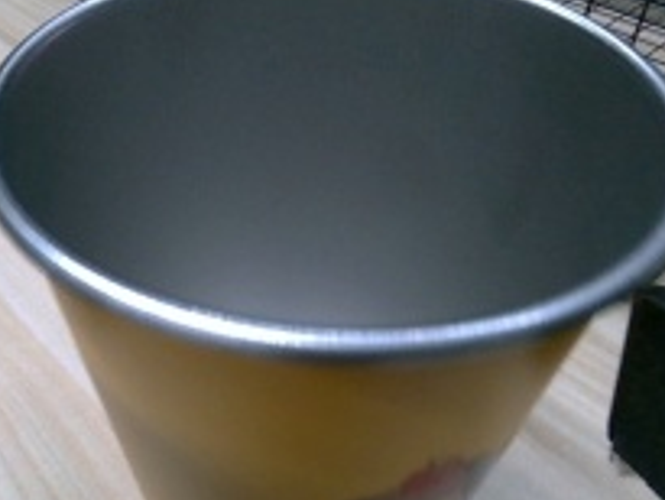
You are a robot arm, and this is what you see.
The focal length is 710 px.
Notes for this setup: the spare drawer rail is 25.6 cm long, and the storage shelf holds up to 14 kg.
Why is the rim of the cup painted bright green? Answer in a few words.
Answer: It isn't green; the rim is silver.
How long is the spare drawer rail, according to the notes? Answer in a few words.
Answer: 25.6 cm
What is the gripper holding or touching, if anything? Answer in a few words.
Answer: No gripper contact is visible.
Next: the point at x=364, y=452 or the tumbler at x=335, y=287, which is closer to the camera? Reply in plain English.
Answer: Of the point at x=364, y=452 and the tumbler at x=335, y=287, the one in front from the camera's view is the point at x=364, y=452.
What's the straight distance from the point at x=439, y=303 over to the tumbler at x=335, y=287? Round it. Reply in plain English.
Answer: The distance of the point at x=439, y=303 from the tumbler at x=335, y=287 is about 2 centimetres.
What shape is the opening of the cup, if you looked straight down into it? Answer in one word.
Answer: Round
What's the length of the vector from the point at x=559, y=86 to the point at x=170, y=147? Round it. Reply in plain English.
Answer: Measured point to point, the point at x=559, y=86 and the point at x=170, y=147 are 7 centimetres apart.
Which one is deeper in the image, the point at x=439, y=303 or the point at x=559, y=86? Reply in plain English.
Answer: Between the point at x=559, y=86 and the point at x=439, y=303, the object deeper in the scene is the point at x=439, y=303.
